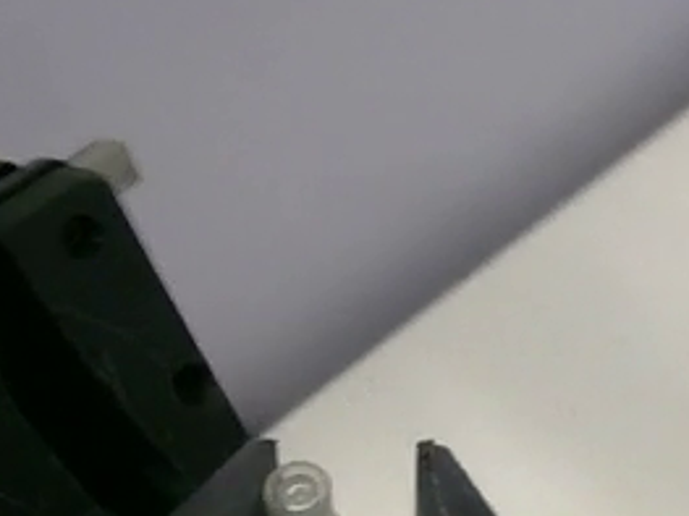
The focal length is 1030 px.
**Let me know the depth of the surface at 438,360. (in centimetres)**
71.6 cm.

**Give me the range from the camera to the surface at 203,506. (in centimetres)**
11.3 cm.

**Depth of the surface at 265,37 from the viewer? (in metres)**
0.707 m.

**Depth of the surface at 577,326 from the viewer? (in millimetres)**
667 mm.

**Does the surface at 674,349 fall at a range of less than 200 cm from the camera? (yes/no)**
Yes.

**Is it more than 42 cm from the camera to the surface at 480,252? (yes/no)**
Yes.

